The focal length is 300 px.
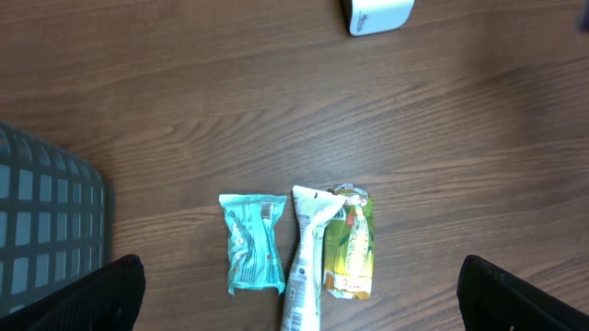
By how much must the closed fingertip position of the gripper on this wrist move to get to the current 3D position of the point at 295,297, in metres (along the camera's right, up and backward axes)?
(0.001, -0.118, -0.251)

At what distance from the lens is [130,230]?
1.322 ft

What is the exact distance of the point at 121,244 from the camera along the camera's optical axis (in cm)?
40.0

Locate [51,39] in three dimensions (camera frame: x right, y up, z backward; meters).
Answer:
(-0.371, 0.194, -0.450)

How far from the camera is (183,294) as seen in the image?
1.280 ft

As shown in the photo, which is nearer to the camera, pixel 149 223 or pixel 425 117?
pixel 149 223

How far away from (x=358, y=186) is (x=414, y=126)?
122 millimetres

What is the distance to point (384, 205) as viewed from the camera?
1.357 feet

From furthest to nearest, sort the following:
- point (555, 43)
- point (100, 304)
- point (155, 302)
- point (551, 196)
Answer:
point (555, 43) > point (551, 196) > point (155, 302) > point (100, 304)

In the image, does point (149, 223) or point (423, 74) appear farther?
point (423, 74)

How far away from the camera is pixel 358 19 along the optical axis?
422mm

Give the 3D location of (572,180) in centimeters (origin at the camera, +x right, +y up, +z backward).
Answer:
(39.6, -2.0, -42.3)

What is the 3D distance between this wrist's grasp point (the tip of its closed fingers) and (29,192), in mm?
271

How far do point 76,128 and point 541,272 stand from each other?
2.229 ft

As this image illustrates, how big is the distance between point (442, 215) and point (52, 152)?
1.529 ft

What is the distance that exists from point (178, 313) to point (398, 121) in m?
0.399

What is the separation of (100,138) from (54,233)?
0.190 meters

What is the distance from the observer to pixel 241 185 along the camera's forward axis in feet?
1.364

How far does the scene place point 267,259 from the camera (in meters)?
0.368

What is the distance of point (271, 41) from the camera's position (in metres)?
0.453

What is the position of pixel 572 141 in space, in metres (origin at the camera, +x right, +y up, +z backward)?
(0.406, 0.037, -0.433)

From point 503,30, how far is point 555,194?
25.9 cm

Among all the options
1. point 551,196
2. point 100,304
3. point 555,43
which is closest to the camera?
point 100,304

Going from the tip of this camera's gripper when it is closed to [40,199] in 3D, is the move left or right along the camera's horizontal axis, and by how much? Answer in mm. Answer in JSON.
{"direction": "left", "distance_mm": 223}

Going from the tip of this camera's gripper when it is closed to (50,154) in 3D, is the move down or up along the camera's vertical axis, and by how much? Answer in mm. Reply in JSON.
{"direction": "up", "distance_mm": 46}

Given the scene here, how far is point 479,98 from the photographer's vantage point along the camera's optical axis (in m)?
0.442

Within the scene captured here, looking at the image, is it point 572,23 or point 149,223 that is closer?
point 149,223
